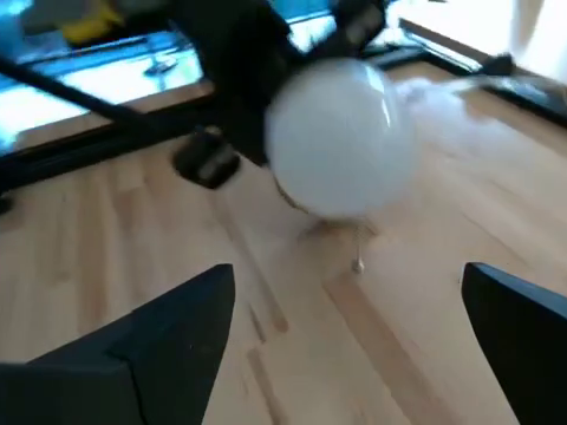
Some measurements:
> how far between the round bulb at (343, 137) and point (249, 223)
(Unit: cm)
31.8
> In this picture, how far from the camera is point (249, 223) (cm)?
44.0
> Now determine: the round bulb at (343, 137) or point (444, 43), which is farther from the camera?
point (444, 43)
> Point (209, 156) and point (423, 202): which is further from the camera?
point (423, 202)
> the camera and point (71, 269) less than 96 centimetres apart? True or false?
true
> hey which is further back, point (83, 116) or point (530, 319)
point (83, 116)
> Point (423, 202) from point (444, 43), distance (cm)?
58.5
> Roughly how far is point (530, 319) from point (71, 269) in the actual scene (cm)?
45.4
